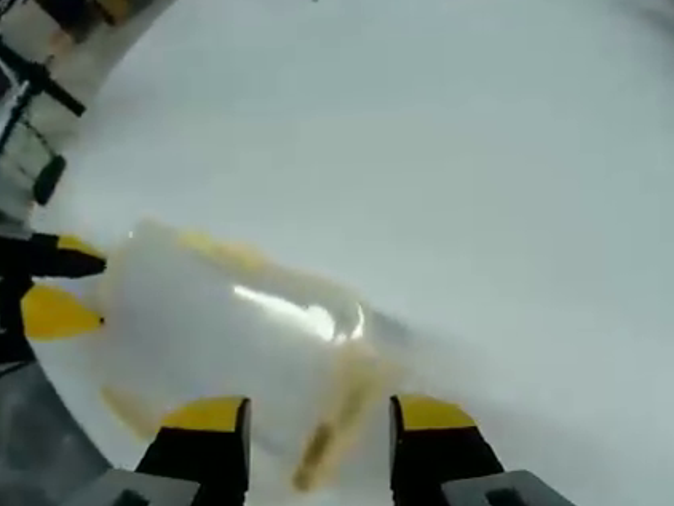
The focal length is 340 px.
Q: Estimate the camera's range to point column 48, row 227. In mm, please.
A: 399 mm
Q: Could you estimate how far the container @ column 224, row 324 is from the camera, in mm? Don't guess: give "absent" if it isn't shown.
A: 234 mm
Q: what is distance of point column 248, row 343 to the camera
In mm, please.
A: 222 mm
